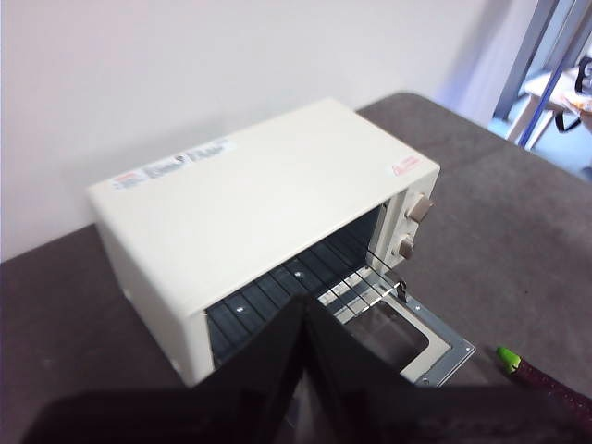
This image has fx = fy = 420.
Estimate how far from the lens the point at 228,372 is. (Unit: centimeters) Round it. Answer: 8 centimetres
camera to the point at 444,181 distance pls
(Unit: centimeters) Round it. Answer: 83 centimetres
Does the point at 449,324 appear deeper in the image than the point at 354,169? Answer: yes
